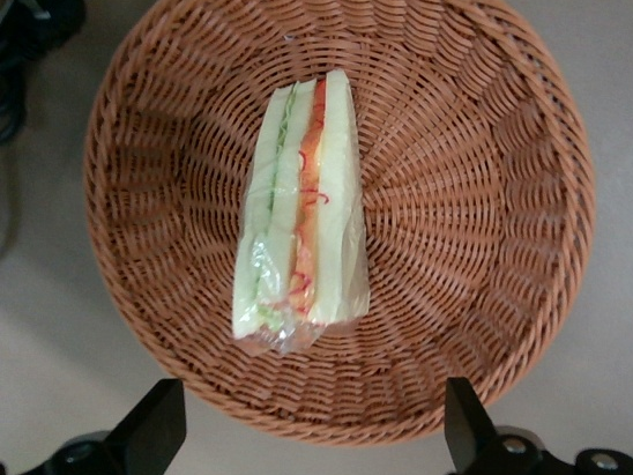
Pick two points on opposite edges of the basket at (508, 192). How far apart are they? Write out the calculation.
Physical size ≈ 28.9 cm
Edges: (87, 203), (594, 203)
Size in pixels = 594 - 87 = 507 px
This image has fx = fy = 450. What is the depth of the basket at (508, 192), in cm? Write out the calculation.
Distance from the camera = focal length * physical size / size in pixels = 450 * 28.9 / 507 = 25.7 cm
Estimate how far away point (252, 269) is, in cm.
19.5
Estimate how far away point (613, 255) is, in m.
0.294
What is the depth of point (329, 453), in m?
0.359
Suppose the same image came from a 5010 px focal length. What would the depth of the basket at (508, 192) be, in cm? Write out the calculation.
Distance from the camera = focal length * physical size / size in pixels = 5010 * 28.9 / 507 = 285.6 cm
